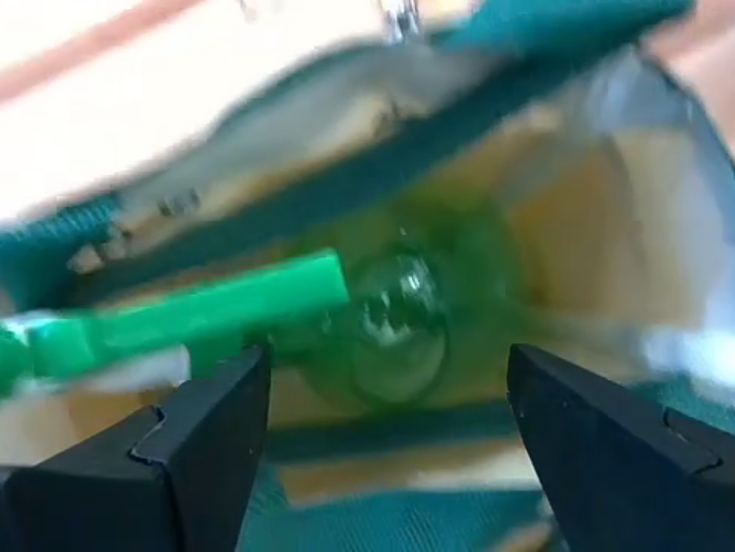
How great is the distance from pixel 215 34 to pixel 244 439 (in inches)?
8.45

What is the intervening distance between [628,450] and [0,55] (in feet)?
0.93

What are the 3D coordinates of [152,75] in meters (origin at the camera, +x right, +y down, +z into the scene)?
(-0.102, -0.095, 0.230)

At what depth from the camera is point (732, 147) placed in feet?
0.92

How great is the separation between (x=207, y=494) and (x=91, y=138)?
0.21 meters

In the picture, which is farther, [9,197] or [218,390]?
[9,197]

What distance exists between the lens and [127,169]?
0.750 feet

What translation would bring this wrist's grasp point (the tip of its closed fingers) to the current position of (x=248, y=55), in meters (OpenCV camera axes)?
(-0.062, -0.126, 0.127)

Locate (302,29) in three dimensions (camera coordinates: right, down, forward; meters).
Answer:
(-0.032, -0.120, 0.241)

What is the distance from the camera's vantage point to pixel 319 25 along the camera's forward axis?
0.795ft

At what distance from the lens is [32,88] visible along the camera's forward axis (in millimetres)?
221

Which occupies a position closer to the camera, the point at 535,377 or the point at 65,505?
the point at 65,505

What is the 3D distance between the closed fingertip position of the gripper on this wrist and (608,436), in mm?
48

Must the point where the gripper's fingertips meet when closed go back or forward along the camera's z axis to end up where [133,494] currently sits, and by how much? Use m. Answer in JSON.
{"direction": "back", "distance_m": 0.061}

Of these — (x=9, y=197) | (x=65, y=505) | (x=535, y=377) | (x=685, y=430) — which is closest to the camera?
(x=65, y=505)

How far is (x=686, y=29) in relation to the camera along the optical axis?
275 millimetres

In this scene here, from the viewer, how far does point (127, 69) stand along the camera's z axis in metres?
0.23

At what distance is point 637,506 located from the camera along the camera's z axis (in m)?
0.07

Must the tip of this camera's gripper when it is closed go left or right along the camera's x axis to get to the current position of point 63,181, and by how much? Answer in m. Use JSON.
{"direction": "left", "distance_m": 0.147}

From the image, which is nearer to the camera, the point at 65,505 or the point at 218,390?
the point at 65,505

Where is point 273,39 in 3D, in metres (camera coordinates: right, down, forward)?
(-0.046, -0.115, 0.239)

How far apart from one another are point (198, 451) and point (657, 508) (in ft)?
0.19

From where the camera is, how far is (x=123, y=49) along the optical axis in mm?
227

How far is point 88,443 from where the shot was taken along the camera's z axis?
6.0 centimetres

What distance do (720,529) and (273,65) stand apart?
0.24m

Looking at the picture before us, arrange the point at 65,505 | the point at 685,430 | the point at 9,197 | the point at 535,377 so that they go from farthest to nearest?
the point at 9,197, the point at 535,377, the point at 685,430, the point at 65,505
